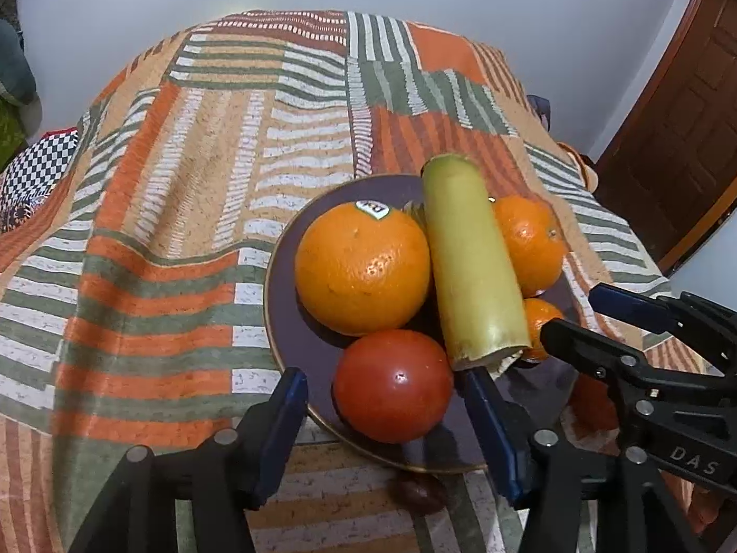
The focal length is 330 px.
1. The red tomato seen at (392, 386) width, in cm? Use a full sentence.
Measured across, the red tomato seen at (392, 386) comes to 4.8 centimeters.
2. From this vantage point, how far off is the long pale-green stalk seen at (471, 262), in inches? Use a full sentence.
From the viewpoint of this photo, the long pale-green stalk seen at (471, 262) is 5.1 inches away.
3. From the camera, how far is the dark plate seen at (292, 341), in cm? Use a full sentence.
The camera is separated from the dark plate seen at (292, 341) by 14.9 centimeters.
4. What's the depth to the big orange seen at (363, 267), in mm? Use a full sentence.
Relative to the camera, the big orange seen at (363, 267) sits at a depth of 136 millimeters.
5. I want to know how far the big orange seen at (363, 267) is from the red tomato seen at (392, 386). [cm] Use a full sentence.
A string stretched from the big orange seen at (363, 267) to the red tomato seen at (392, 386) would measure 5.0 centimeters.
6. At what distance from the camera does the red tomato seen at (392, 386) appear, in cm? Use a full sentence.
The distance between the lens and the red tomato seen at (392, 386) is 11.8 centimeters.
